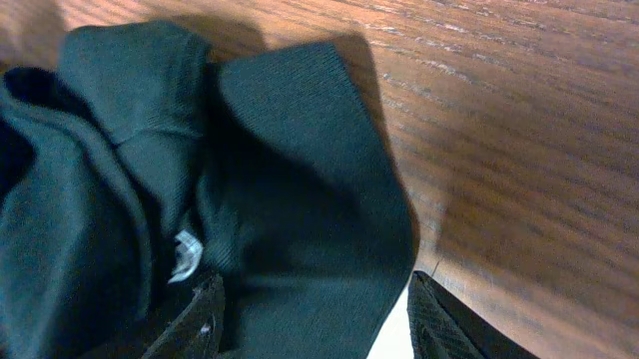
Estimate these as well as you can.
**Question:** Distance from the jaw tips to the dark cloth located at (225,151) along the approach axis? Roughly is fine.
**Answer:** About 4 cm.

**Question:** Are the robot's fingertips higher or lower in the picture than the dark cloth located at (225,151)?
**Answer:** Lower.

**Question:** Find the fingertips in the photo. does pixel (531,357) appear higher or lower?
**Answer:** Lower.

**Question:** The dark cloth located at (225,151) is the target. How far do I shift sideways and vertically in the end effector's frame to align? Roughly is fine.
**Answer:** Left by 3 cm / up by 3 cm.

